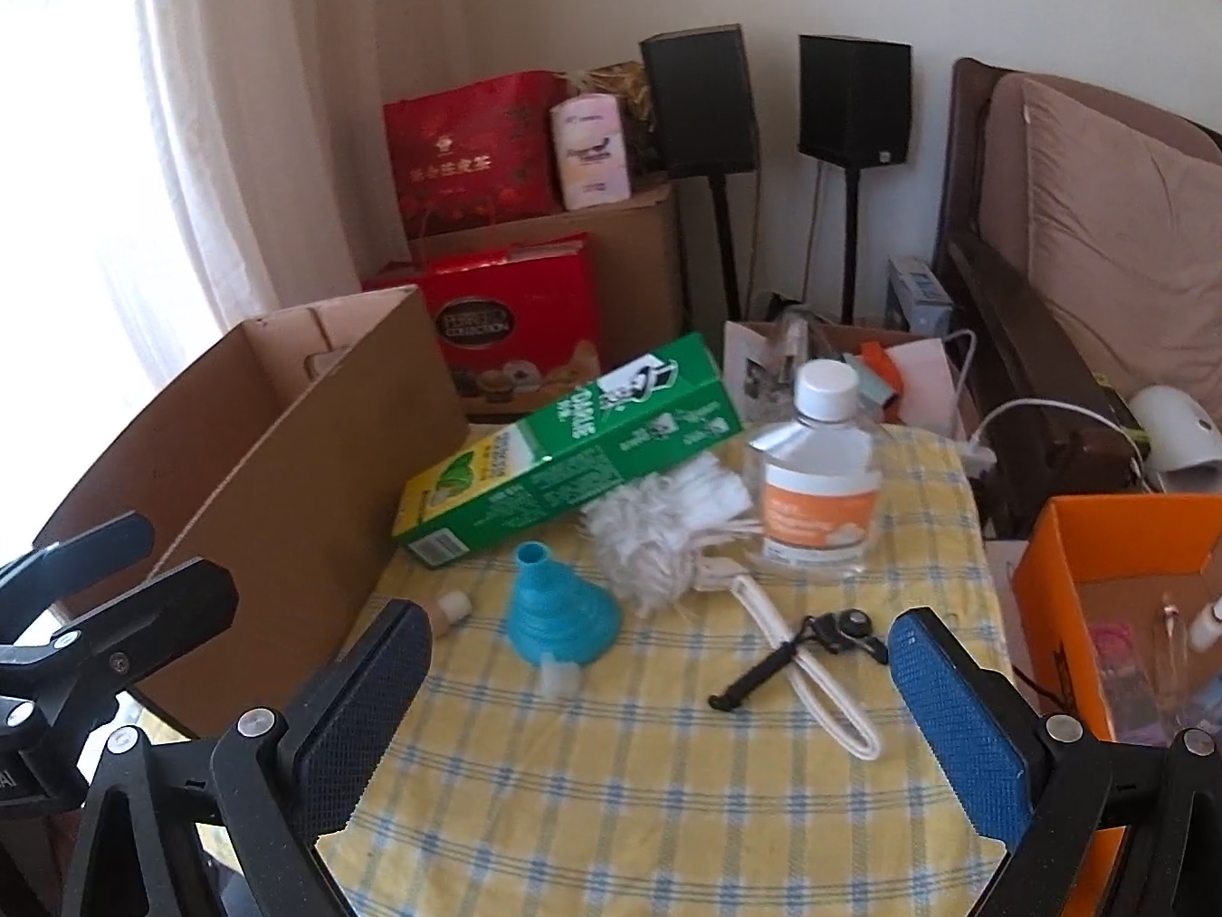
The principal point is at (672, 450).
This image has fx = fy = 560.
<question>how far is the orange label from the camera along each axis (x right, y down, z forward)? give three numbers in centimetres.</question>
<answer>(7.8, 1.6, 26.6)</answer>
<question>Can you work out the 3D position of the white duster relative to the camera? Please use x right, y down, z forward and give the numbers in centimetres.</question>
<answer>(0.2, 4.8, 30.5)</answer>
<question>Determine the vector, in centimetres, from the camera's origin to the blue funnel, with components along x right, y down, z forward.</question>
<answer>(-5.3, 8.2, 28.0)</answer>
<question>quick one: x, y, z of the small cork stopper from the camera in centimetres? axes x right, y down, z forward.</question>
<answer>(-12.6, 10.1, 31.5)</answer>
